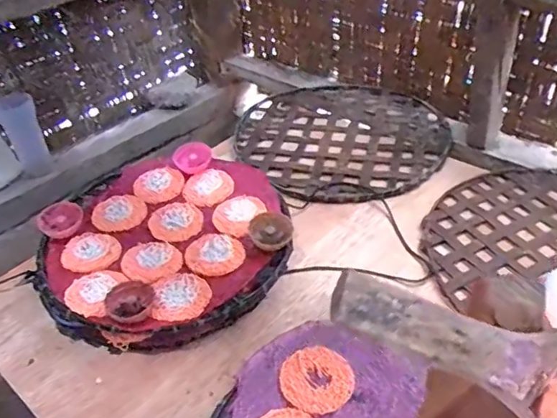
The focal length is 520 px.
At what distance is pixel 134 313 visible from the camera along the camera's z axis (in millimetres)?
623

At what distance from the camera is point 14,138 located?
110.8 centimetres

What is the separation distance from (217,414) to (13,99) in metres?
0.804

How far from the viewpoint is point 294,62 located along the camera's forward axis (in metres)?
1.311

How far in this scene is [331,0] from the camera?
1.142 meters

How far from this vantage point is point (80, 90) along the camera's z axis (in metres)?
1.209

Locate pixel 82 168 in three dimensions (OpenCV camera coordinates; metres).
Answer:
(-0.443, -0.091, 1.159)

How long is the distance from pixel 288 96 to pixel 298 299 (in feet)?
1.906

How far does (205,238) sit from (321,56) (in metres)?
0.708

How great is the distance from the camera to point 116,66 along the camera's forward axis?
49.81 inches

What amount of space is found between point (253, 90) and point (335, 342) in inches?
37.38

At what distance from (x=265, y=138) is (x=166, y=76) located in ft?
1.536

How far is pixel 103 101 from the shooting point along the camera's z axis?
126.6 cm

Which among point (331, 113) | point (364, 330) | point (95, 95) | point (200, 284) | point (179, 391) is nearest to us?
point (364, 330)

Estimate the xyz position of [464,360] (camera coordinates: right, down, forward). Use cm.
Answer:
(8.3, 6.7, 23.7)

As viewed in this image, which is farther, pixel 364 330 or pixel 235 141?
pixel 235 141

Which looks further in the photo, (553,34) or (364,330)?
(553,34)

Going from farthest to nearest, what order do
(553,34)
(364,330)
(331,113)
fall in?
1. (331,113)
2. (553,34)
3. (364,330)

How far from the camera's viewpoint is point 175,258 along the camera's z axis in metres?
0.708

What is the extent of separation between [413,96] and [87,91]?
74.9cm

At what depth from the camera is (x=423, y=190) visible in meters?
0.864

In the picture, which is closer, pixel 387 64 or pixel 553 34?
pixel 553 34

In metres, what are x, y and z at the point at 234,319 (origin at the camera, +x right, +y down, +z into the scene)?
(-0.056, 0.141, 0.665)
